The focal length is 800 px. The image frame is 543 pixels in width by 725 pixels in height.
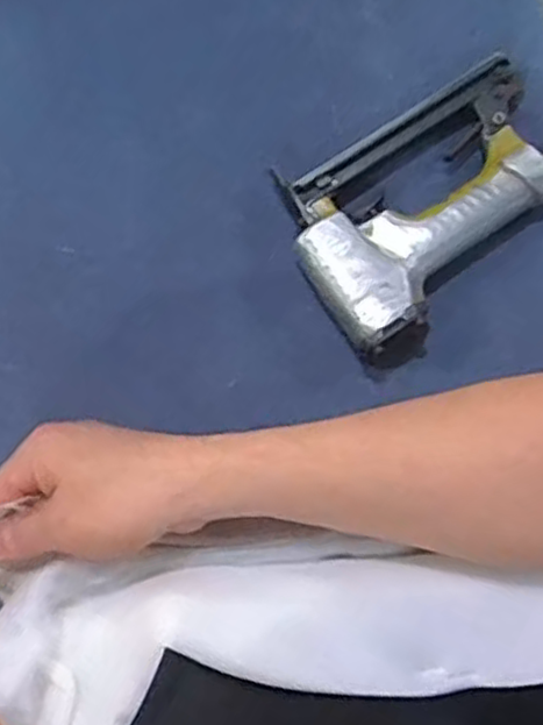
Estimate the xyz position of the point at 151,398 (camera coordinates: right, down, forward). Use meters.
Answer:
(-0.078, 0.023, 0.526)

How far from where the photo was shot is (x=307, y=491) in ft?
1.326

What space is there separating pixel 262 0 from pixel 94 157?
0.550ft

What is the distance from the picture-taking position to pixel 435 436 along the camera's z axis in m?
0.390

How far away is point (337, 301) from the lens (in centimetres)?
49.9

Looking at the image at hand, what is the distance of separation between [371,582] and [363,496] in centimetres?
7.4

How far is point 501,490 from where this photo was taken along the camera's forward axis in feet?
1.263

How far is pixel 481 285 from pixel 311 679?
0.886 ft

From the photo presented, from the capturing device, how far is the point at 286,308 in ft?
1.739

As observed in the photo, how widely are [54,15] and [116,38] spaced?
5.2 centimetres

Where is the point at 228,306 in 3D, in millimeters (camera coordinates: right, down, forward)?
(-28, -37, 531)

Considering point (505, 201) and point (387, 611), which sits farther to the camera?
point (505, 201)

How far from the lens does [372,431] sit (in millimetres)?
400

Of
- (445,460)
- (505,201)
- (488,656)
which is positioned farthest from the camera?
(505,201)

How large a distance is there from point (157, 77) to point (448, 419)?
334 millimetres

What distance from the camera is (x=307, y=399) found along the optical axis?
0.522 metres

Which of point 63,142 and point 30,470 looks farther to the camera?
point 63,142

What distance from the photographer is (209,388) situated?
1.725ft

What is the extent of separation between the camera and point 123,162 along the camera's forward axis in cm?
55.4

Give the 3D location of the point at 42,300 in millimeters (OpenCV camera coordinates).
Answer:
(-150, -41, 531)

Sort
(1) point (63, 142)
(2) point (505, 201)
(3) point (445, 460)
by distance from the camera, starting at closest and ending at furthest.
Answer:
(3) point (445, 460) < (2) point (505, 201) < (1) point (63, 142)

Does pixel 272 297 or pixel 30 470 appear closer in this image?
pixel 30 470

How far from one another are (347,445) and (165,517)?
98mm
